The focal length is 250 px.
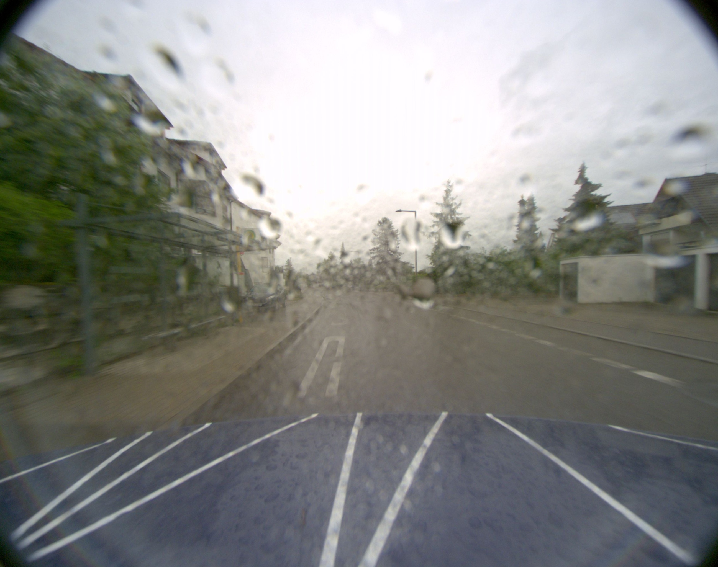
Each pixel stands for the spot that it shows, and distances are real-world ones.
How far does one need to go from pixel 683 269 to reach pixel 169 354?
18.4 meters

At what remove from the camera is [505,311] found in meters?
11.7

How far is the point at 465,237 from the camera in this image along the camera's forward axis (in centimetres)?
2183

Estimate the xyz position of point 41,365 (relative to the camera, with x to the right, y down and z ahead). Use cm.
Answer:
(-450, 111, 357)

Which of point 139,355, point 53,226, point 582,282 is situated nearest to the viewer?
point 53,226

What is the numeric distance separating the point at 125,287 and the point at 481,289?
73.9 feet

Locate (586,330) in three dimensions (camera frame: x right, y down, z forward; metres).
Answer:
(6.42, 1.24, 7.17)

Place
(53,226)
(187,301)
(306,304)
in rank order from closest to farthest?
(53,226) → (187,301) → (306,304)

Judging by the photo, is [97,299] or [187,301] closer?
[97,299]

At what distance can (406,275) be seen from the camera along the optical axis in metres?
48.6

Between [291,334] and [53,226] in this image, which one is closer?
[53,226]

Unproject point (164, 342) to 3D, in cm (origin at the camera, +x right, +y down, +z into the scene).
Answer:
(-370, 106, 478)

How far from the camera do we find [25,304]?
354cm

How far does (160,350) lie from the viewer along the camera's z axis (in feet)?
18.4

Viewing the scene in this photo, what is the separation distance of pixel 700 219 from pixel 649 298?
15453 millimetres

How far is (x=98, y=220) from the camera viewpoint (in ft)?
21.7

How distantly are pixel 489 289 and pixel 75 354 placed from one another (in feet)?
77.8

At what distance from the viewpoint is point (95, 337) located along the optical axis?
4.30 m

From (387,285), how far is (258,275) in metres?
19.1

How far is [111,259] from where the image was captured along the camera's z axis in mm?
5140

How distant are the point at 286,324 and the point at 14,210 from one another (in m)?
6.71

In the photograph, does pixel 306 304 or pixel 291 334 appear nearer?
pixel 291 334

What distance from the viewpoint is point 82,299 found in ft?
14.1
